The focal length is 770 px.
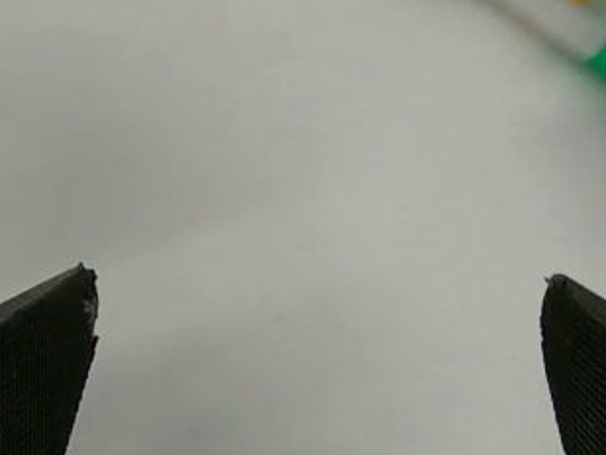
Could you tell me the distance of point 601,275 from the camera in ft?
1.977

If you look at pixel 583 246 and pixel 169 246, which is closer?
pixel 169 246

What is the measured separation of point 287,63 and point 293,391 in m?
0.205

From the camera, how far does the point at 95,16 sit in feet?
1.433

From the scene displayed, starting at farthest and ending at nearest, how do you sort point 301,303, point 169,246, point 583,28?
point 583,28 > point 301,303 > point 169,246

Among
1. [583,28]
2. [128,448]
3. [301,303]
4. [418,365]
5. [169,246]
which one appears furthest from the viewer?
[583,28]

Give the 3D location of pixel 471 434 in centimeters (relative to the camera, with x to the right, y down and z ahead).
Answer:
(11.3, 13.8, 51.1)

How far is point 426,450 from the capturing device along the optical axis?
1.612ft

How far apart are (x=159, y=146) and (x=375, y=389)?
0.198 m

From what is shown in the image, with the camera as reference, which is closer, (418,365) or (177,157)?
(177,157)

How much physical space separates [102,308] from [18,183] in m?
0.078

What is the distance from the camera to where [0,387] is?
0.113 m

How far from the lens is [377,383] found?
48.3 centimetres

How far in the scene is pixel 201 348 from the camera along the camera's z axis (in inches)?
16.99

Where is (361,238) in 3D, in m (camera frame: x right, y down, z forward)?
(0.039, 0.007, 0.497)

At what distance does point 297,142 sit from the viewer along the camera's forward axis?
0.487 metres

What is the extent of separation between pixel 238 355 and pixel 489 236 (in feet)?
0.702

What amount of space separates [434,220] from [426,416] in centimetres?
13.1

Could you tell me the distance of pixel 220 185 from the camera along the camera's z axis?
1.493 feet

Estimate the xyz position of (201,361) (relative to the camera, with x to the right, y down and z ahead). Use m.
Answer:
(-0.056, 0.074, 0.430)

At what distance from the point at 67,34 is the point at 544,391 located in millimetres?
398

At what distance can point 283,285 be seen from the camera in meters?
0.463
